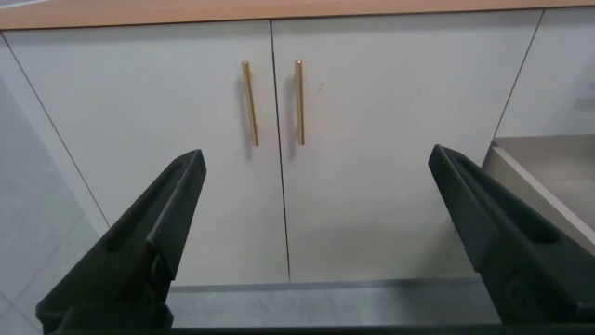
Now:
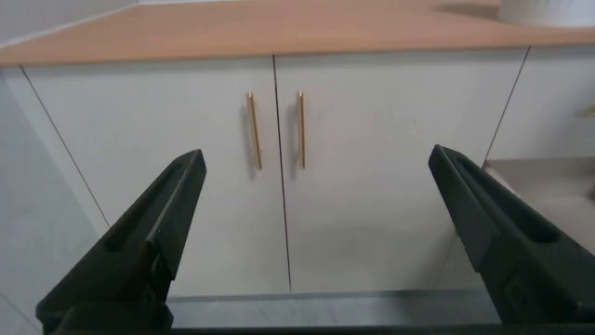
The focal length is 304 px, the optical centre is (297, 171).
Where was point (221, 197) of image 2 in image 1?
[217, 179]
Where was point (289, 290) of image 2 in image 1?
[288, 280]
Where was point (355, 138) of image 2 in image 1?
[357, 113]
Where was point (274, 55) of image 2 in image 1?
[271, 19]
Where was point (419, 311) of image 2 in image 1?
[423, 301]
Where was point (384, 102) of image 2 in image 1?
[388, 74]
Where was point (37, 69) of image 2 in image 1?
[19, 36]
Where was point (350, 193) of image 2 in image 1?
[351, 174]
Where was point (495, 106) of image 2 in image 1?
[504, 78]
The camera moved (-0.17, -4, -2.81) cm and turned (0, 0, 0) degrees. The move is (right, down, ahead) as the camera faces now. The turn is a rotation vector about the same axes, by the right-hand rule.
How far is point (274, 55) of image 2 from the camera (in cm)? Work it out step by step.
In image 1: (271, 19)
Lens distortion: small
Corrected for the turn = (271, 19) rotated by (0, 0, 0) degrees = (271, 19)
Disparity in y = 19 − 55 = -36 px
Pixels from centre = 19 − 171 = -152 px
Depth = (focal length × move down − pixels from centre × move ahead) / disparity = (304 × (-4) − (-152) × (-2.81)) / (-36) = (-1216 − 427.12) / (-36) = -1643.12 / (-36) = 45.6 cm
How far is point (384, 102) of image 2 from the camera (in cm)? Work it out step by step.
In image 1: (388, 74)
Lens distortion: small
Corrected for the turn = (388, 74) rotated by (0, 0, 0) degrees = (388, 74)
Disparity in y = 74 − 102 = -28 px
Pixels from centre = 74 − 171 = -97 px
Depth = (focal length × move down − pixels from centre × move ahead) / disparity = (304 × (-4) − (-97) × (-2.81)) / (-28) = (-1216 − 272.57) / (-28) = -1488.57 / (-28) = 53.2 cm
